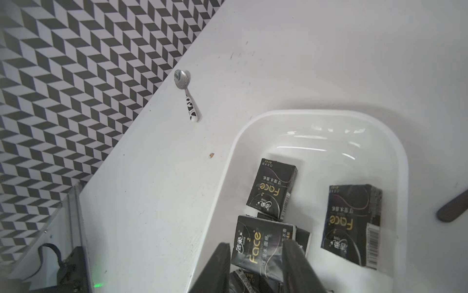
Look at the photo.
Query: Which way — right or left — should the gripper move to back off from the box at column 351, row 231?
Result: left
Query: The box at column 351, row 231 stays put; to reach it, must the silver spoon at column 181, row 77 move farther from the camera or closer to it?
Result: closer
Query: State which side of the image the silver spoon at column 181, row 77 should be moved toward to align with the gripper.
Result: right
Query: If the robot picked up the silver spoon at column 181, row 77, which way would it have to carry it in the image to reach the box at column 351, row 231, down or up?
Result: down
